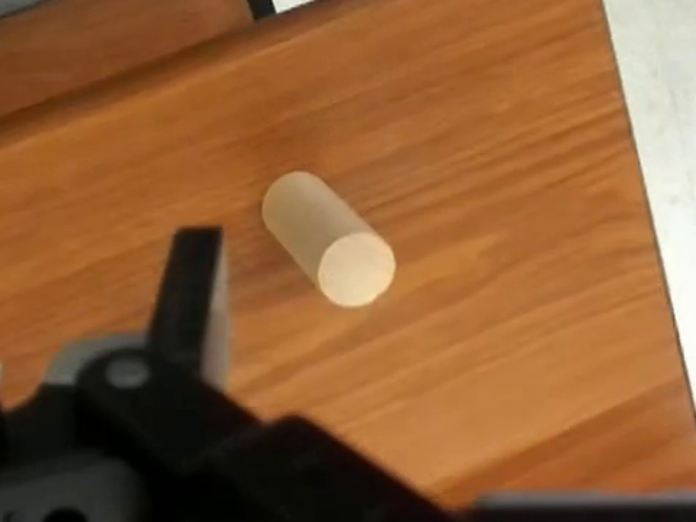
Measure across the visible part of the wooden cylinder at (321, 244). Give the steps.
Actual size ≈ 3.0 cm
Edge pixels: (301, 265), (354, 212)
Apparent size = √((354 − 301)² + (265 − 212)²) = 75 px
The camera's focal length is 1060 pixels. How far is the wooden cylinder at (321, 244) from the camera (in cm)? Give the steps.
Depth = focal length × actual size / apparent size = 1060 × 3.0 / 75 = 42.4 cm
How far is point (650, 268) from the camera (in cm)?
52.0
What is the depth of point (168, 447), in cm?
9.9
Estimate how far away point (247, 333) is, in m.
0.469
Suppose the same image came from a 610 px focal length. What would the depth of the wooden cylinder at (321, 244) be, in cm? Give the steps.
Depth = focal length × actual size / apparent size = 610 × 3.0 / 75 = 24.4 cm
